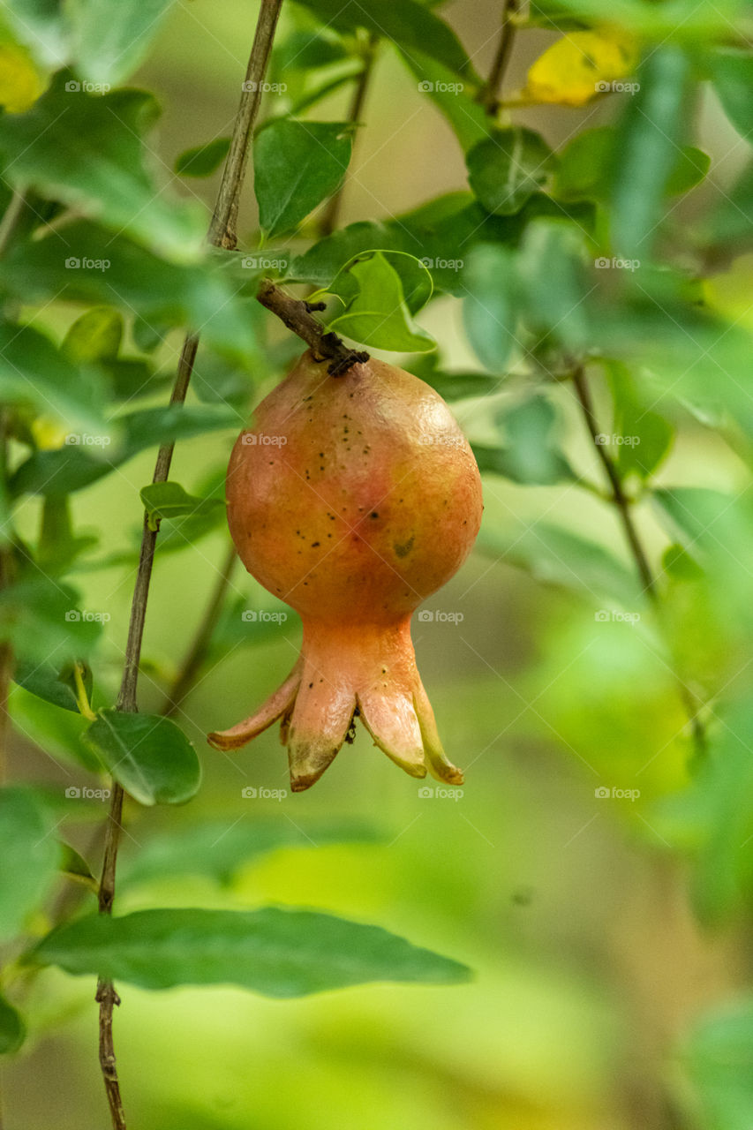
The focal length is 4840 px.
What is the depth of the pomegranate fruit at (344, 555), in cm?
76.6
